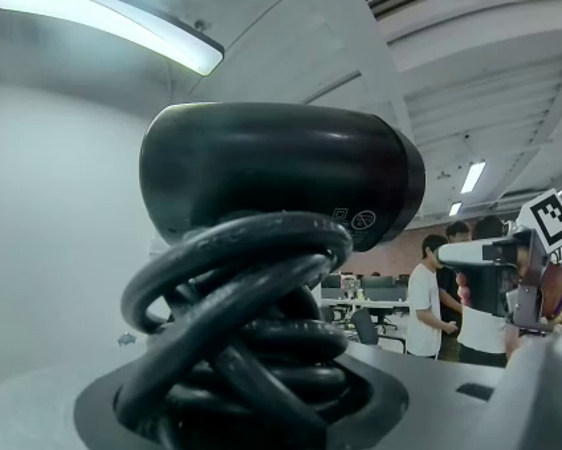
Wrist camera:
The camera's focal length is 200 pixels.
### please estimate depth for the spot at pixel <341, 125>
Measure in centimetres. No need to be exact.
Approximately 10 centimetres.

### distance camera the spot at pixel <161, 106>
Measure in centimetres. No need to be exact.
Its depth is about 117 centimetres.

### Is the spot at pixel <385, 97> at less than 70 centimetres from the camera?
no

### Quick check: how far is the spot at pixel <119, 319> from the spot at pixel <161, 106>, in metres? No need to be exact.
Somewhere around 1.43 metres.

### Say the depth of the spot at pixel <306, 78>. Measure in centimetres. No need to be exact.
Estimated at 146 centimetres.

